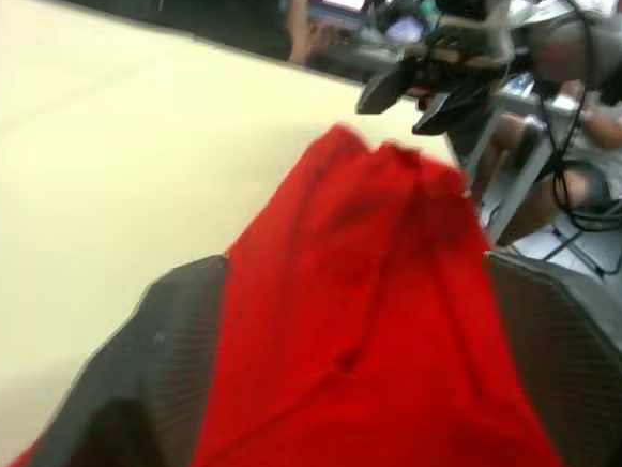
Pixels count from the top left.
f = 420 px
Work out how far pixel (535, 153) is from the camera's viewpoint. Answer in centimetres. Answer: 102.1 cm
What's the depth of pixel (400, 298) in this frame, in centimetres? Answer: 23.8 cm
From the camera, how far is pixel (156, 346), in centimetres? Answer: 6.2 cm
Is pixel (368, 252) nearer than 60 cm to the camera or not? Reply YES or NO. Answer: YES
